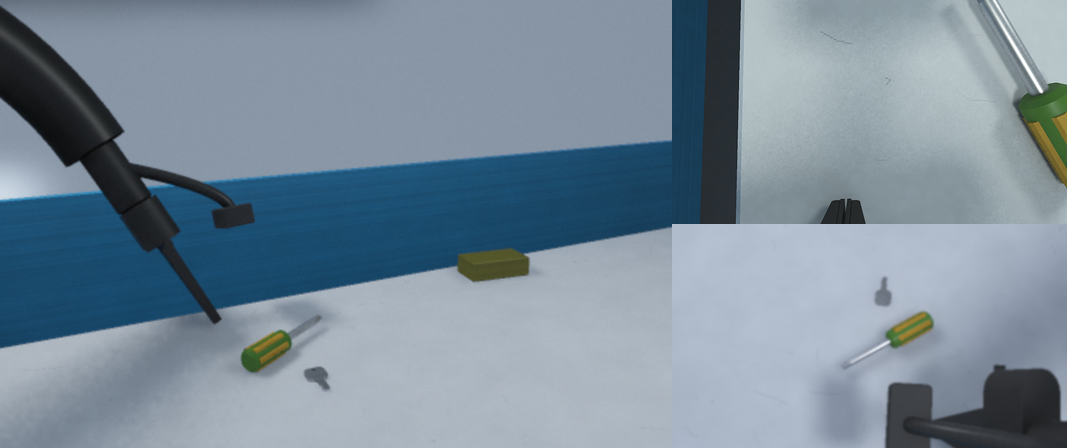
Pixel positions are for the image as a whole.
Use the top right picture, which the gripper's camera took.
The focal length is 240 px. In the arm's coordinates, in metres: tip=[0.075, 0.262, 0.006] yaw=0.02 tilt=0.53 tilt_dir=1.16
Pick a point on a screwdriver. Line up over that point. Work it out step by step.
Screwdriver: pixel (1041, 96)
Spot straight below the gripper: (845, 206)
Gap right in the image ≈ 0.090 m
Gap up in the image ≈ 0.047 m
Image right, in the arm's axes = (cos(yaw), sin(yaw)) = (cos(0.02), sin(0.02)) = (1.000, 0.020)
Image up, in the arm's axes = (-sin(yaw), cos(yaw)) = (-0.020, 1.000)
Move = gap right · image right + gap up · image up = 0.090 · (1.000, 0.020) + 0.047 · (-0.020, 1.000) = (0.089, 0.049) m
Goal = tip + move = (0.075, 0.262) + (0.089, 0.049) = (0.164, 0.311) m
Distance to move = √(0.089² + 0.049²) = 0.102 m
Lined up before the move (within 0.02 m)? 0.102 ≥ 0.02, so no
